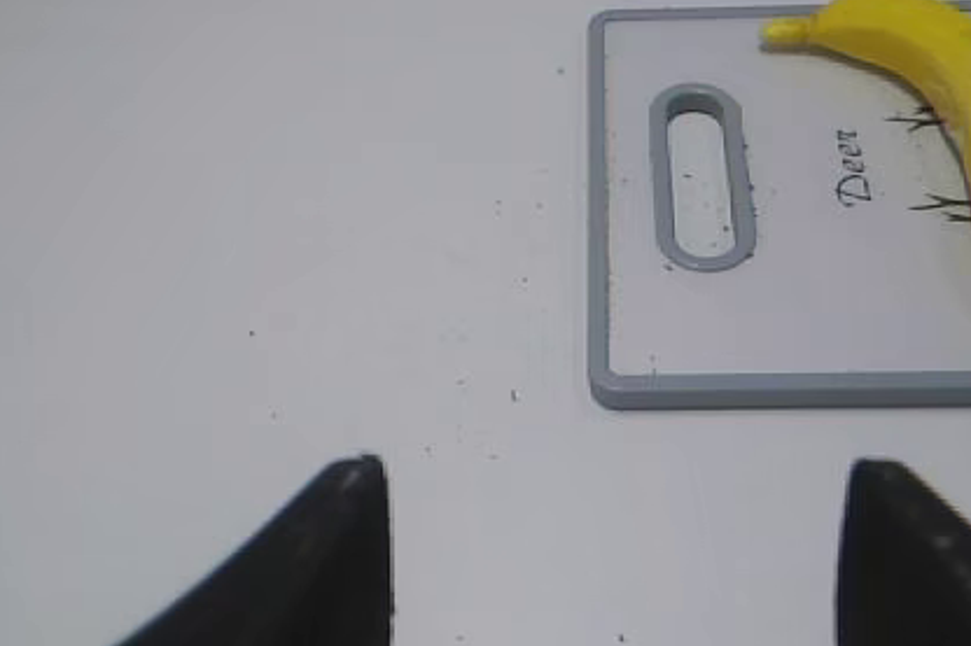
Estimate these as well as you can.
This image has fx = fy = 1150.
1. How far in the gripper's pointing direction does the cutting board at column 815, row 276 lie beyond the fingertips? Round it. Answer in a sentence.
Along the gripper's pointing direction, the cutting board at column 815, row 276 lies ahead of the fingertips by 31 cm.
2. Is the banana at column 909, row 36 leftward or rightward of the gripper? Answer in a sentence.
With the gripper as reference, the banana at column 909, row 36 sits to the right.
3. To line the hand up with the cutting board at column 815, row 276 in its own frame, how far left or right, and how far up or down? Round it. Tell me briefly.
Shift 8 cm to the right and 10 cm down.
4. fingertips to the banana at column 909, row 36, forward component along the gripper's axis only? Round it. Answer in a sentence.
Along the gripper's pointing direction, the banana at column 909, row 36 lies ahead of the fingertips by 40 cm.
